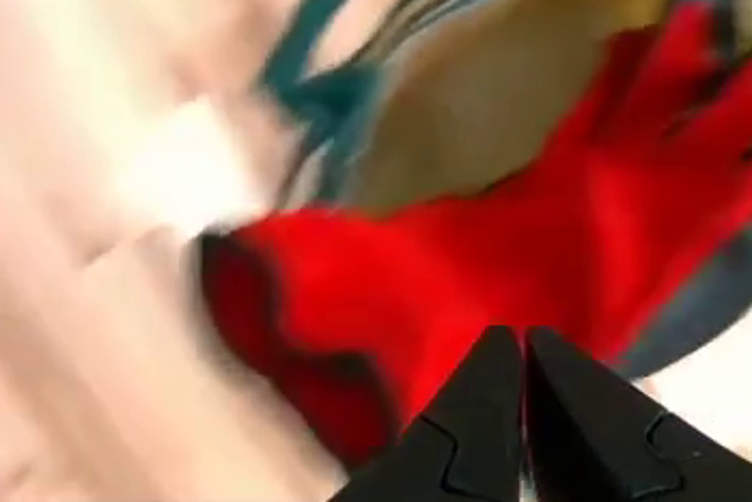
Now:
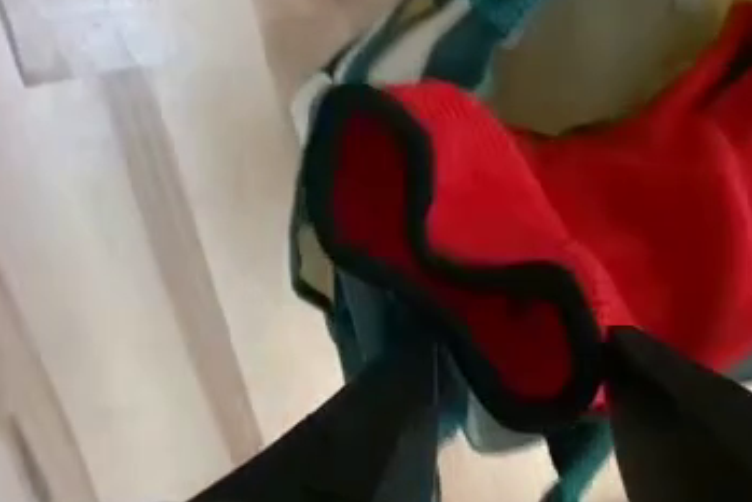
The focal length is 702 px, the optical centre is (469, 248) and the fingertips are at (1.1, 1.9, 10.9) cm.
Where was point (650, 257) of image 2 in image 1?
[539, 290]
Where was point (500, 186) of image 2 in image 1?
[364, 275]
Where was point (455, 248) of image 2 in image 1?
[308, 337]
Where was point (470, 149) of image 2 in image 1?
[325, 256]
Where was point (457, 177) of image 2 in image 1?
[308, 283]
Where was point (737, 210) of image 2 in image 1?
[608, 227]
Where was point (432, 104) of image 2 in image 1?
[281, 232]
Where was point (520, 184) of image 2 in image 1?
[392, 264]
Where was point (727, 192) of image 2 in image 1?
[600, 213]
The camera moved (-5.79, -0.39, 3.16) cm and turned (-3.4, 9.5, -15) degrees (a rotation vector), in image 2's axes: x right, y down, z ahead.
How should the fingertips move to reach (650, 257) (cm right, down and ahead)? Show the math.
Match in image 1: (539, 290)
Lens distortion: small
Without the rotation = (539, 290) rotated by (3.4, -9.5, 15) degrees = (416, 250)
Shift in x = 416 - 650 = -234 px
Pixels from centre = 416 - 469 = -53 px
Depth = (focal length * move right - pixels from centre * move ahead) / shift = (702 * (-5.79) - (-53) * 3.16) / (-234) = (-4064.58 - (-167.48)) / (-234) = -3897.1 / (-234) = 16.7 cm
Right of the camera = (x - centre x) * depth / focal length = (650 - 469) * 16.7 / 702 = 4.3 cm
Down from the camera = (y - centre y) * depth / focal length = (257 - 248) * 16.7 / 702 = 0.2 cm
Offset = (right, down, depth) - fingertips = (4.3, 0.2, 16.7) - (1.1, 1.9, 10.9) = (3.2, -1.7, 5.8) cm
Between the fingers? no
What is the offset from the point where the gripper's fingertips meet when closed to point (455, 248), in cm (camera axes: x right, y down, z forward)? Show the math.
Match in image 1: (308, 337)
Lens distortion: small
Without the rotation = (308, 337) rotated by (3.4, -9.5, 15) degrees = (168, 236)
Shift in x = 168 - 455 = -287 px
Pixels from centre = 168 - 469 = -301 px
Depth = (focal length * move right - pixels from centre * move ahead) / shift = (702 * (-5.79) - (-301) * 3.16) / (-287) = (-4064.58 - (-951.16)) / (-287) = -3113.42 / (-287) = 10.8 cm
Right of the camera = (x - centre x) * depth / focal length = (455 - 469) * 10.8 / 702 = -0.2 cm
Down from the camera = (y - centre y) * depth / focal length = (248 - 248) * 10.8 / 702 = 0.0 cm
Offset = (right, down, depth) - fingertips = (-0.2, 0.0, 10.8) - (1.1, 1.9, 10.9) = (-1.3, -1.9, -0.1) cm
Between the fingers? maybe
